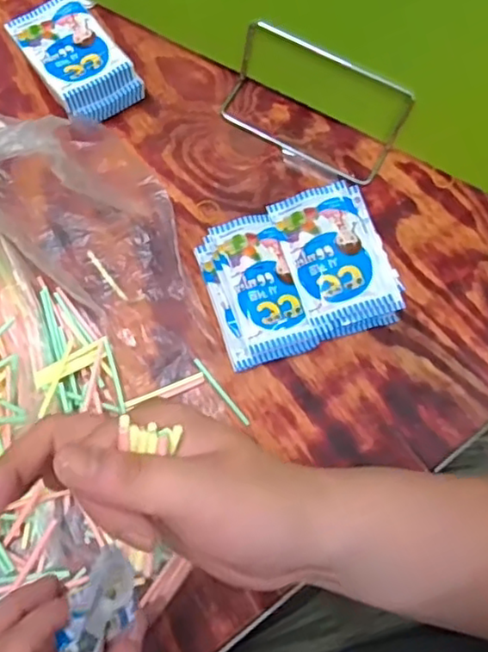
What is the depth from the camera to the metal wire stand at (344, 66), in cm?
53.1
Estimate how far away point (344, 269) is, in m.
0.484
